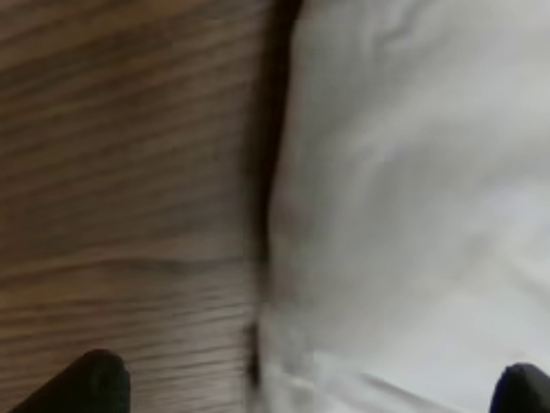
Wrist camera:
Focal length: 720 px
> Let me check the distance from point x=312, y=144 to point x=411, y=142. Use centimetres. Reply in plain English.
The distance from point x=312, y=144 to point x=411, y=142 is 3.3 centimeters.
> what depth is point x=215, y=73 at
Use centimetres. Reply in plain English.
The depth of point x=215, y=73 is 23.7 centimeters.
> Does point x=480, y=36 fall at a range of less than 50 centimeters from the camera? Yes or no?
yes
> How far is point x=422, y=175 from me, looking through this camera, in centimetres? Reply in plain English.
Point x=422, y=175 is at a depth of 23.9 centimeters.
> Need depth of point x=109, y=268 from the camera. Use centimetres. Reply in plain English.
The scene depth at point x=109, y=268 is 26.2 centimeters.
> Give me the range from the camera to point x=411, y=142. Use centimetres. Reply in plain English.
The estimated depth of point x=411, y=142 from the camera is 23.5 centimeters.
